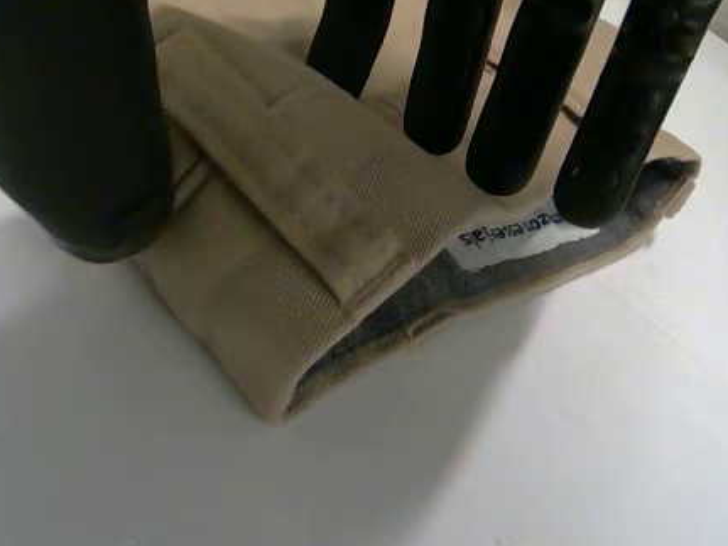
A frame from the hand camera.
pixel (56, 384) to pixel (595, 374) straight line (mm):
118
pixel (578, 408) to pixel (222, 497) straight line (mm):
85
pixel (141, 430) to pixel (549, 420) straight line (mm):
84
sensor-to-pixel (549, 420) distance (mm):
143
depth reading for pixel (56, 384) (mm):
102
pixel (578, 408) camera range (mm):
150
